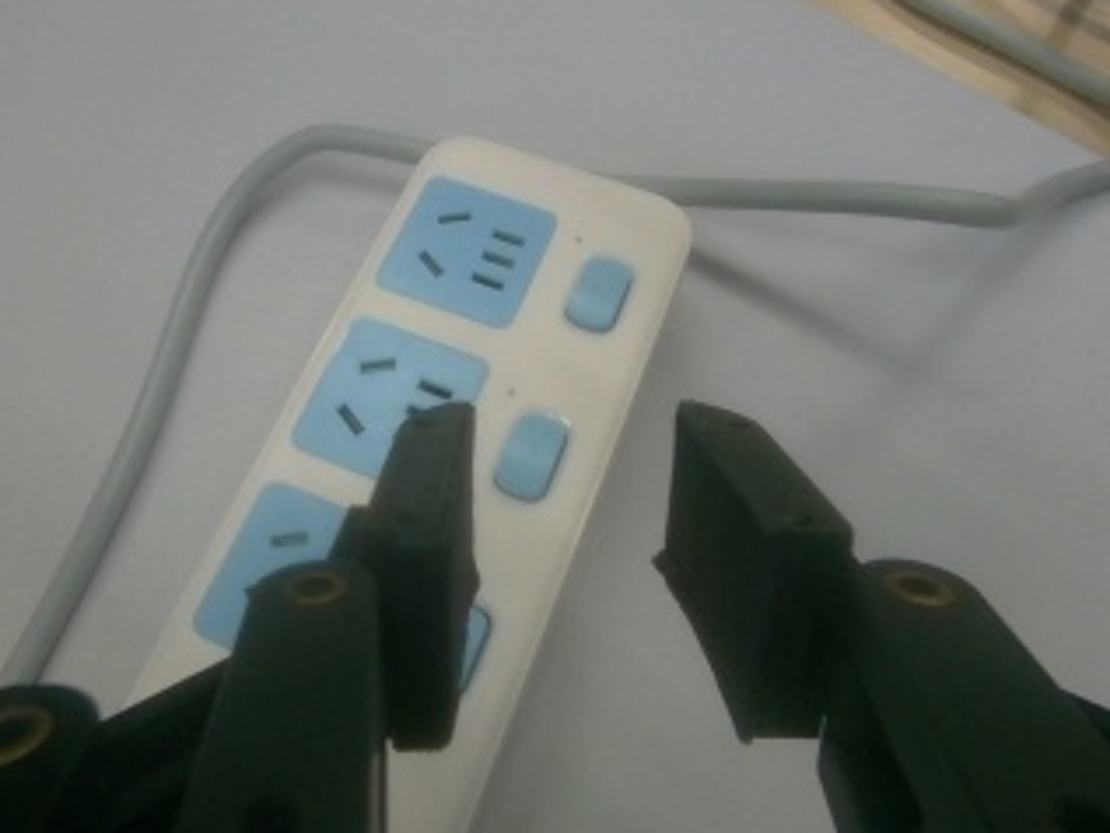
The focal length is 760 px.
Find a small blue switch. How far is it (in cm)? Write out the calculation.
Pixel: (530, 456)
Edges: (515, 498), (545, 416)
Size in pixels = √((545 - 515)² + (498 - 416)²) = 87 px
True size ≈ 1.9 cm
Distance = focal length × true size / size in pixels = 760 × 1.9 / 87 = 16.6 cm
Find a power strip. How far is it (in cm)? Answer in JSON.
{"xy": [509, 295], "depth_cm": 17.6}
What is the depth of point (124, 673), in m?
0.177
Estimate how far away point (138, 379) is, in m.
0.205
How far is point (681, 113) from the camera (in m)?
0.231
